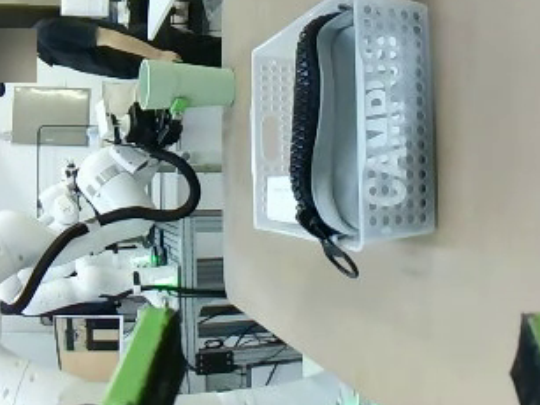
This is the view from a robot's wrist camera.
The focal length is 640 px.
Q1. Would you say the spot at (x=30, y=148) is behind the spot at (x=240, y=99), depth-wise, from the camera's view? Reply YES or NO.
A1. YES

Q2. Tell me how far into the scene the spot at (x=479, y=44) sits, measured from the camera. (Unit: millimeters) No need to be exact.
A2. The depth is 442 mm.

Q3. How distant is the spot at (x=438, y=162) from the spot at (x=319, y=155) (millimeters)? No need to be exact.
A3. Close to 98 mm.

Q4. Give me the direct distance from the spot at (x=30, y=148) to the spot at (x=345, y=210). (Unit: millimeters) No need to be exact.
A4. approx 4835 mm

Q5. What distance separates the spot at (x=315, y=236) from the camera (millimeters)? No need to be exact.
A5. 521 mm from the camera.

